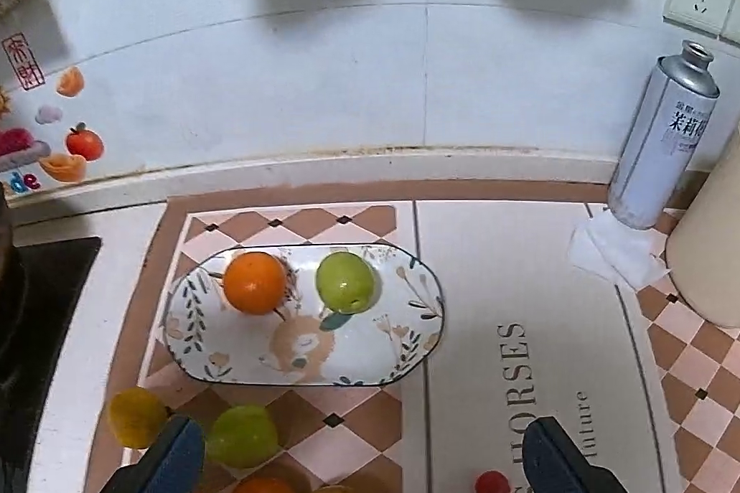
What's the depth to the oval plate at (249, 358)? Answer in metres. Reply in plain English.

The z-distance from the camera to the oval plate at (249, 358) is 0.413 m.

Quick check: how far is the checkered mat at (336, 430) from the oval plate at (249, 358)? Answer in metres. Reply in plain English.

Taking depth into account, the checkered mat at (336, 430) and the oval plate at (249, 358) are 0.109 m apart.

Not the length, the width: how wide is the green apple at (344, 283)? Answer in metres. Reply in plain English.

Width-wise, the green apple at (344, 283) comes in at 0.057 m.

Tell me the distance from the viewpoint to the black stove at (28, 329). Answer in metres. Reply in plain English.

By my estimate, the black stove at (28, 329) is 0.455 m from the camera.

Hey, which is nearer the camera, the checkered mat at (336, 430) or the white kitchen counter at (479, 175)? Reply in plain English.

Checking the checkered mat at (336, 430) against the white kitchen counter at (479, 175), the one with less depth is the checkered mat.

